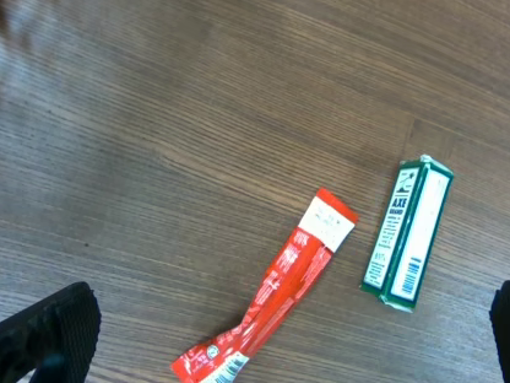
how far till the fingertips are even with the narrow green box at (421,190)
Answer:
0.158 m from the fingertips.
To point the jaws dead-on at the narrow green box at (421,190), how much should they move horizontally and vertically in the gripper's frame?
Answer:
To line the gripper up with the narrow green box at (421,190) in its own frame, it should move 0.082 m to the right and 0.060 m down.
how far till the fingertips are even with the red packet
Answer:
0.091 m from the fingertips.
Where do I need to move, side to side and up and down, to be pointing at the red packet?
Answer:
About 0.050 m to the left and 0.139 m down.
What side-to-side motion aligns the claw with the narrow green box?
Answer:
0.082 m to the right, more or less.
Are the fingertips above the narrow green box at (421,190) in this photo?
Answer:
No.
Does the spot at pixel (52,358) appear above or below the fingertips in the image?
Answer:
The spot at pixel (52,358) appears below the fingertips in the image.
